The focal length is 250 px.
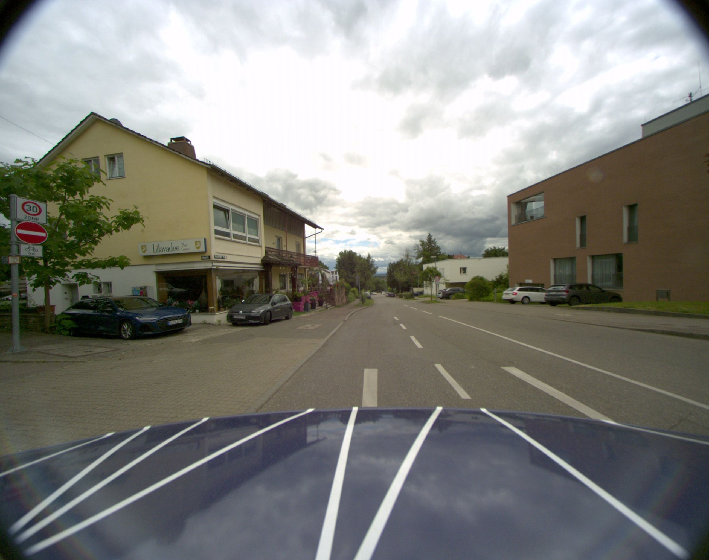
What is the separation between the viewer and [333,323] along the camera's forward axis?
512 inches

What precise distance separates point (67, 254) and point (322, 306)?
16.0m

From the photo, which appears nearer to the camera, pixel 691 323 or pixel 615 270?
pixel 691 323

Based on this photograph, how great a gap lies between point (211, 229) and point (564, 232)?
26447 mm

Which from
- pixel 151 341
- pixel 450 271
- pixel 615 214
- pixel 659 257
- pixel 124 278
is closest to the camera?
pixel 151 341

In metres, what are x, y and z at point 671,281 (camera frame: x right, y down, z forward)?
(19.00, -0.07, 14.99)

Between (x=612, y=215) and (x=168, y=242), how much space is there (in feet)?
91.4

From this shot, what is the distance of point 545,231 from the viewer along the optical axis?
23.0 m

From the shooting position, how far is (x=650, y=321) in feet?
32.2

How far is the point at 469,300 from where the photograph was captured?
94.8 feet

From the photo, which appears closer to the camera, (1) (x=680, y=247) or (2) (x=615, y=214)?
(1) (x=680, y=247)

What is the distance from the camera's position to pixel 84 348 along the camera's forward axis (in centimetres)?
743

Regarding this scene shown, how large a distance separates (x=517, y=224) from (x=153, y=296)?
31.1m

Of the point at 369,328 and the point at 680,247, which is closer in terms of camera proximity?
the point at 369,328

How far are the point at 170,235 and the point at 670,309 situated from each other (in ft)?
71.9

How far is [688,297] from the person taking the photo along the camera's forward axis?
14325 mm

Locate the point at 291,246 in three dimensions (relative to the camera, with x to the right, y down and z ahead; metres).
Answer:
(-5.87, -3.34, 22.77)

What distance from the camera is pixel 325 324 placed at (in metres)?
12.3

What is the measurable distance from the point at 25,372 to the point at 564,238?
30164 millimetres

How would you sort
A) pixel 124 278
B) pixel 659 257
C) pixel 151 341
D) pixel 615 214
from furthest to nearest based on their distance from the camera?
1. pixel 615 214
2. pixel 659 257
3. pixel 124 278
4. pixel 151 341

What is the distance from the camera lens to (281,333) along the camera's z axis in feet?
32.6

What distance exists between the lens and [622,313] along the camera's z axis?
11541mm

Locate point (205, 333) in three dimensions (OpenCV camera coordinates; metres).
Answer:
(-6.14, 2.06, 10.19)
